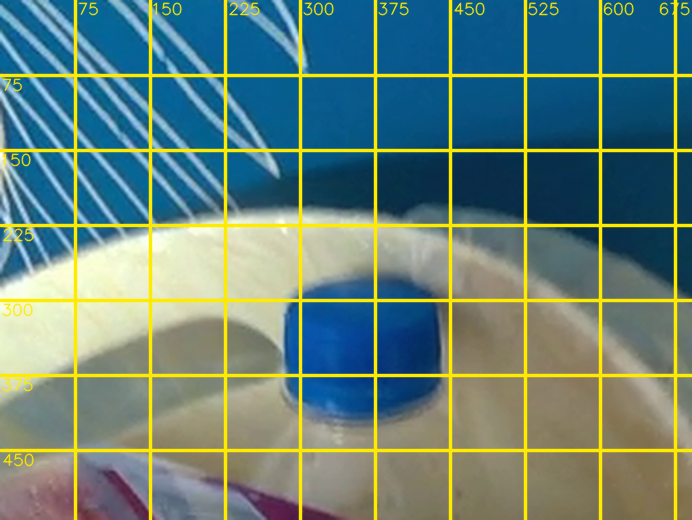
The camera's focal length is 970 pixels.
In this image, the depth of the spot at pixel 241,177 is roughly 10.6 in.
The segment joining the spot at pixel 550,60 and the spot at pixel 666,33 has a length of 1.0 in.
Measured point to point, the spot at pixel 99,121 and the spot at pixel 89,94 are 0.3 in apart.
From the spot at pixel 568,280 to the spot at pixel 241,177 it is 5.1 in.
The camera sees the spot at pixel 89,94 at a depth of 10.3 in.
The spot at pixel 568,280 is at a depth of 6.3 in.
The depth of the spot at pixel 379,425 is 7.4 in.
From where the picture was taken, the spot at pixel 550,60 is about 8.4 in away.
